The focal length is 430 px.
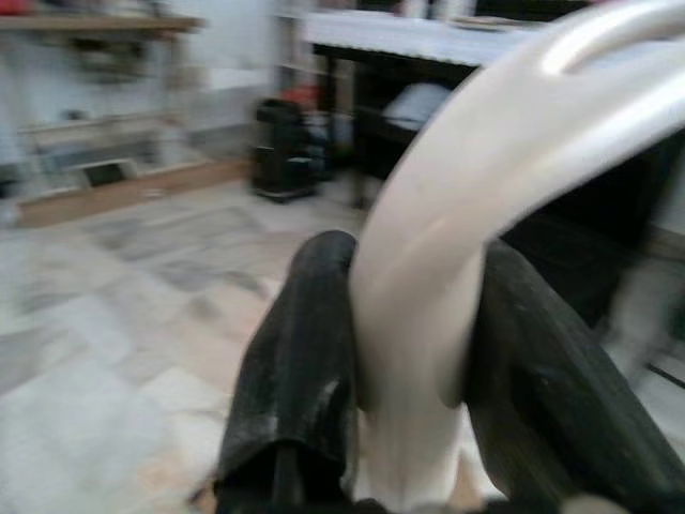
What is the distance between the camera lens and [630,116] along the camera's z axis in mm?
75

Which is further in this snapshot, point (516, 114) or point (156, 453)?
point (156, 453)

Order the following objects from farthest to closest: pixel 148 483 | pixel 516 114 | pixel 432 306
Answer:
1. pixel 148 483
2. pixel 516 114
3. pixel 432 306

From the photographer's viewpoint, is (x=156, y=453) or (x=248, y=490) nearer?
(x=248, y=490)

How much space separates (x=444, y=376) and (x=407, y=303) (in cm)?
1.5

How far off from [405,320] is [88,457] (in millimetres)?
1062

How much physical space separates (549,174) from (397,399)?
0.050 m

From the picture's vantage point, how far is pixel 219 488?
7.9cm

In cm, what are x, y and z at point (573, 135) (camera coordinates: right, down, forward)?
(4.2, -2.1, 7.8)

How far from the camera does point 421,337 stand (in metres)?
0.065

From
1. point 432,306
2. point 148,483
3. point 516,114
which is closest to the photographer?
point 432,306

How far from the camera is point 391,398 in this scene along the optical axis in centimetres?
7.3

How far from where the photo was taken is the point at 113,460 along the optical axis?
88.2 centimetres

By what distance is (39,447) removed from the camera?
90.5 centimetres

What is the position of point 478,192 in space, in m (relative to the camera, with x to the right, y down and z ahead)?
(0.026, -0.011, 0.083)

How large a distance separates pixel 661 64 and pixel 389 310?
6.2 cm

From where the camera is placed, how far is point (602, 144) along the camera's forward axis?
0.078 metres

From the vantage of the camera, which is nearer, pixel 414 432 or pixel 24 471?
pixel 414 432

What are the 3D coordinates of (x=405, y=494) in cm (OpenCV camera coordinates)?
(1.3, 5.2, 9.1)

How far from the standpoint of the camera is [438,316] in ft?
0.211

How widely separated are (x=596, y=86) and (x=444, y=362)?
5.7 centimetres

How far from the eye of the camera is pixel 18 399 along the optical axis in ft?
3.244
